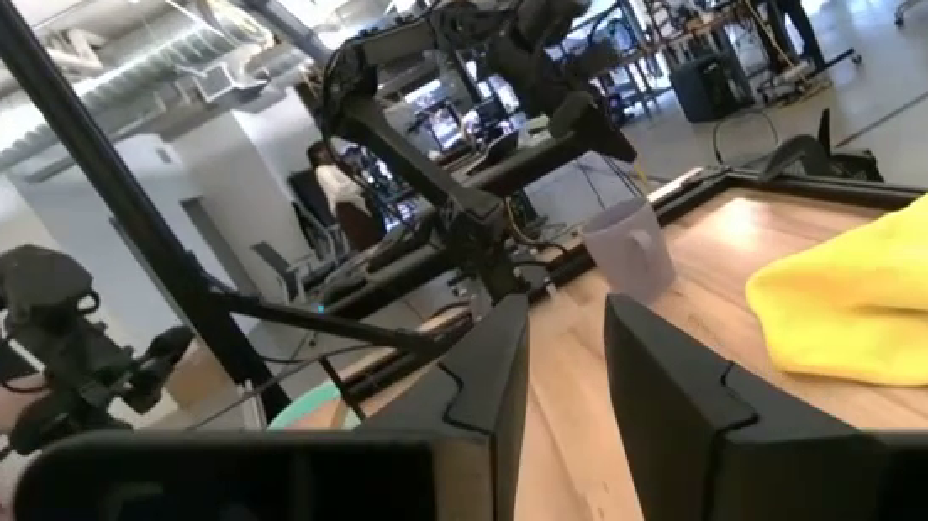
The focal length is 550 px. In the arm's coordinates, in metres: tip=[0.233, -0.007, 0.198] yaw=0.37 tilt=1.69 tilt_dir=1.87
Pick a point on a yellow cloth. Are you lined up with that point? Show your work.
Yellow cloth: pixel (883, 308)
Spot straight below the gripper: below the picture
Offset right in the picture ≈ 0.171 m
Offset up in the picture ≈ 0.256 m
Picture right, in the arm's axes = (cos(yaw), sin(yaw)) = (cos(0.37), sin(0.37)) = (0.932, 0.362)
Picture up, in the arm's axes = (-sin(yaw), cos(yaw)) = (-0.362, 0.932)
Move = offset right × picture right + offset up × picture up = 0.171 × (0.932, 0.362) + 0.256 × (-0.362, 0.932) = (0.067, 0.300) m
Goal = tip + move = (0.233, -0.007) + (0.067, 0.300) = (0.300, 0.293) m
Length of the move = √(0.067² + 0.300²) = 0.307 m
Lined up (within 0.02 m)? 0.307 ≥ 0.02, so no
